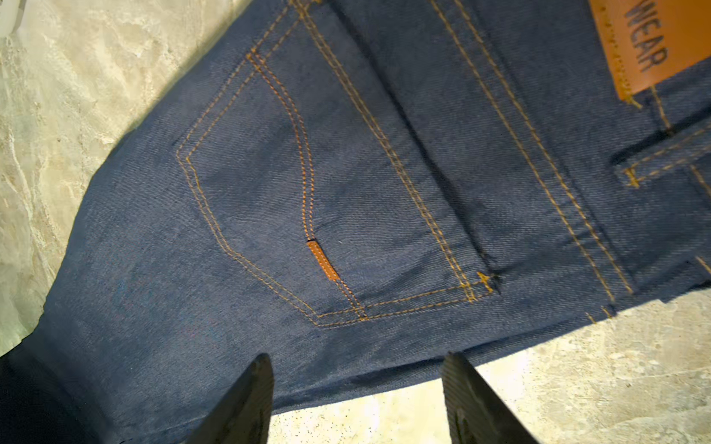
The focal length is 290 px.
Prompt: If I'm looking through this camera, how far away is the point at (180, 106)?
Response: 17.0 cm

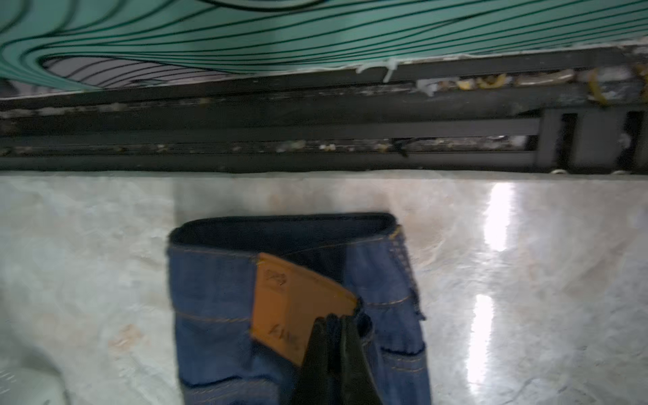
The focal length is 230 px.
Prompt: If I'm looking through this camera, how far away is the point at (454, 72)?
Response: 13.0 cm

